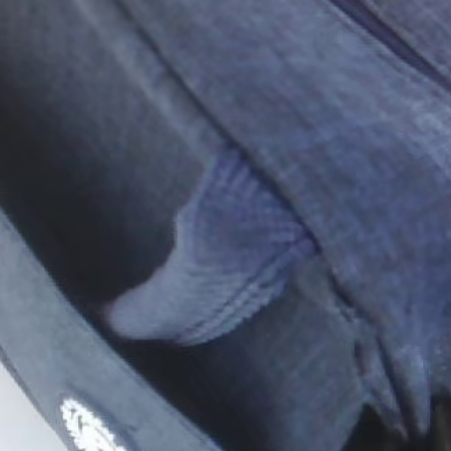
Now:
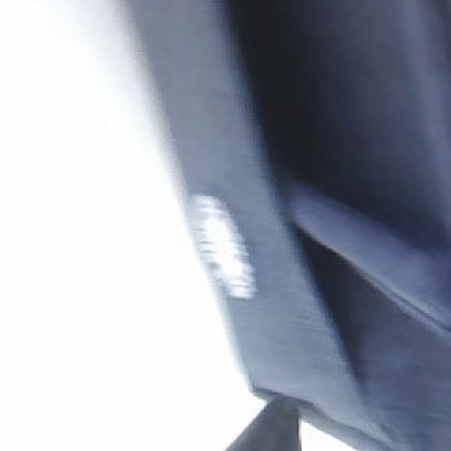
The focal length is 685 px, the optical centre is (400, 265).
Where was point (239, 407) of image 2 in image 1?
out of view
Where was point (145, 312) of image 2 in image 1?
out of view
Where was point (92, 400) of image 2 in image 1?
out of view
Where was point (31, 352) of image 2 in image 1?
out of view
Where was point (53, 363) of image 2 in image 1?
out of view
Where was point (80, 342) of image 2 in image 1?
out of view
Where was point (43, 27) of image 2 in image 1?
out of view
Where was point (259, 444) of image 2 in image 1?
on the gripper
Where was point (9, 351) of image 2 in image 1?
out of view
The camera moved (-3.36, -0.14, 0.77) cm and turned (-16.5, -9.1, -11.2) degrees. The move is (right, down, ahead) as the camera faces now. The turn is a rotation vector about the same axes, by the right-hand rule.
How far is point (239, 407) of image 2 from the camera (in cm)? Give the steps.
Same point in image 1: out of view, so can't triangulate
Estimated depth ≈ 29.0 cm
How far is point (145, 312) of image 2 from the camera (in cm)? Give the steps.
Same point in image 1: out of view, so can't triangulate
Estimated depth ≈ 27.1 cm
